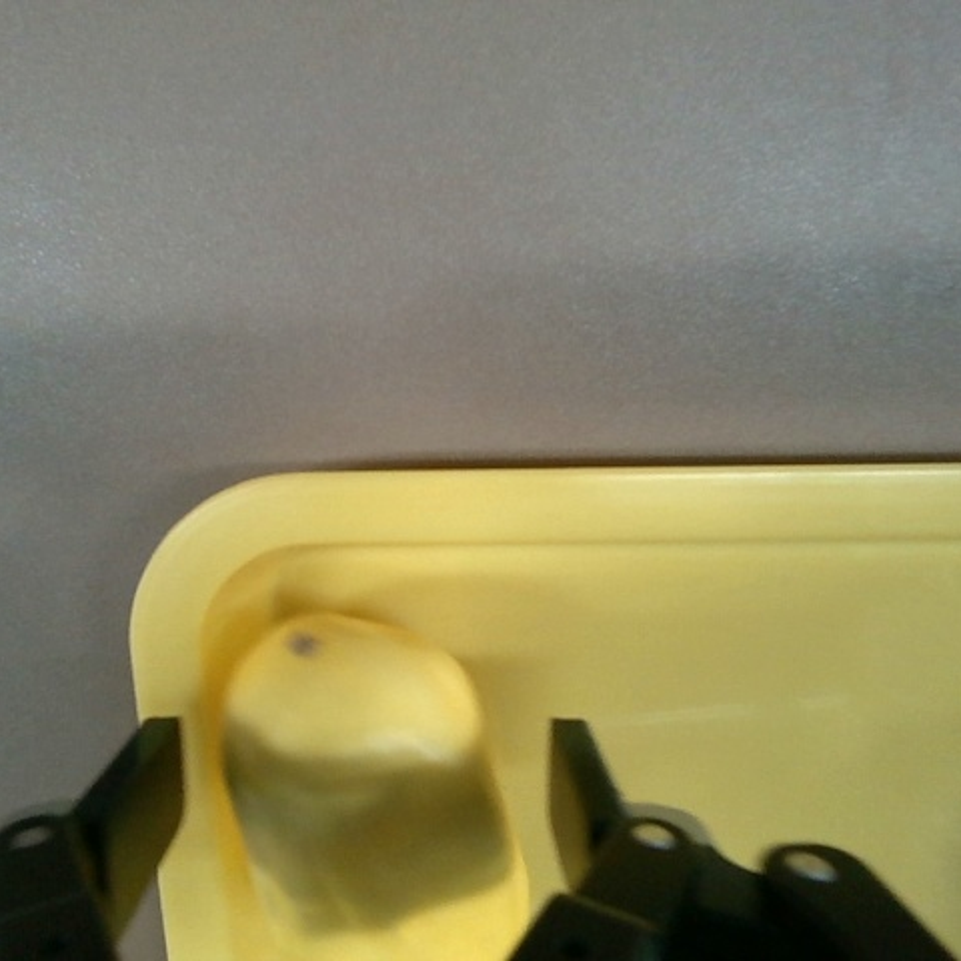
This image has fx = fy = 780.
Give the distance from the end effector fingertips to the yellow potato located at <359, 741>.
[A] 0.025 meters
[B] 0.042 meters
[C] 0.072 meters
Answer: A
